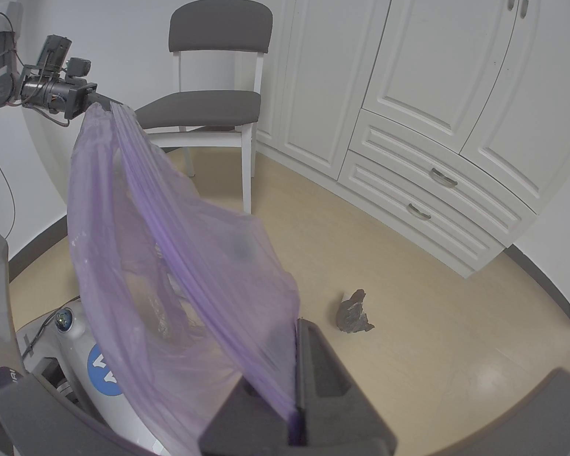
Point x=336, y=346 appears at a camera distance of 49.2 cm.
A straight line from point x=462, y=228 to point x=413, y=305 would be 36.9 cm long.
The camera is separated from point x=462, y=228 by 58.4 cm.
